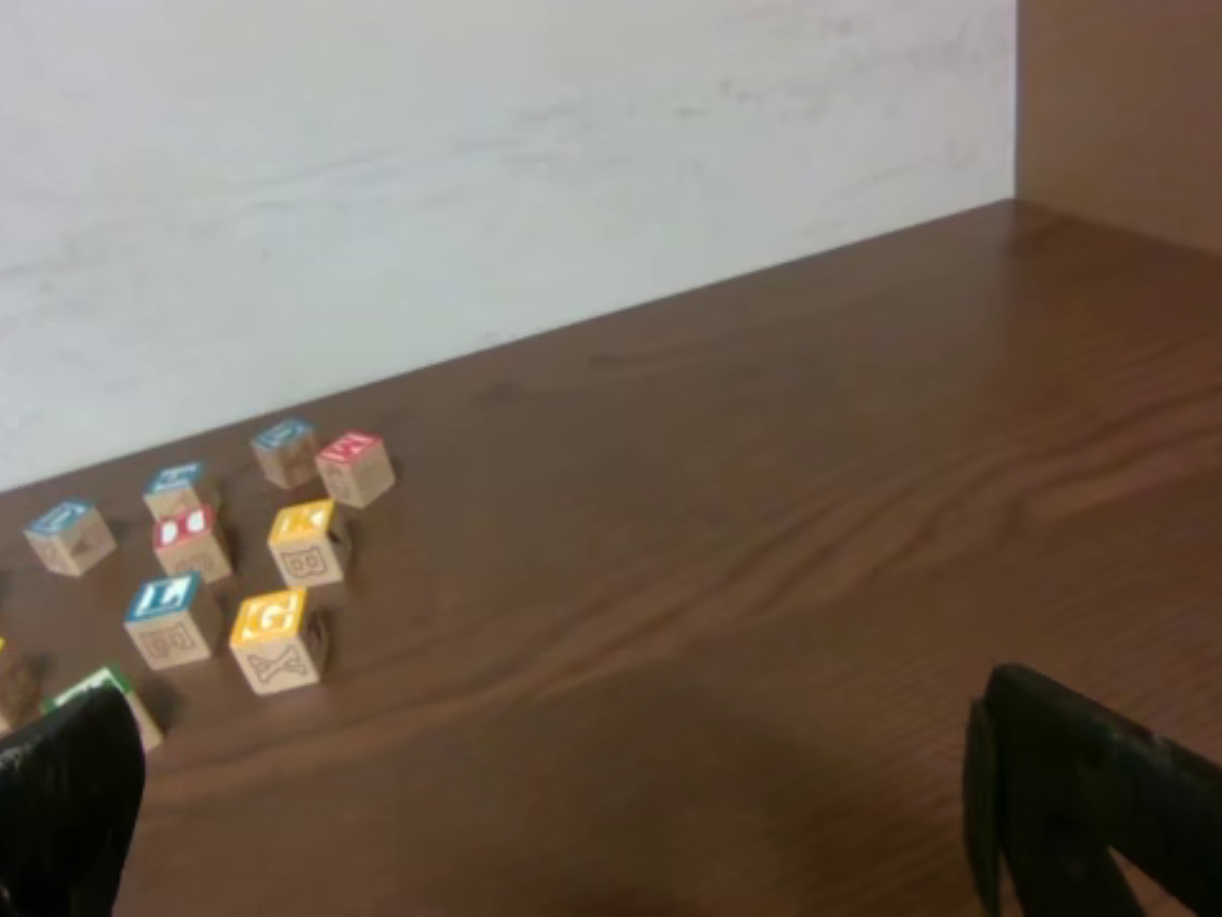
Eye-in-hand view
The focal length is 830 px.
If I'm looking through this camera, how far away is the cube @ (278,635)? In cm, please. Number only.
34.2

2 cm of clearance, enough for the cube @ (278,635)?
No.

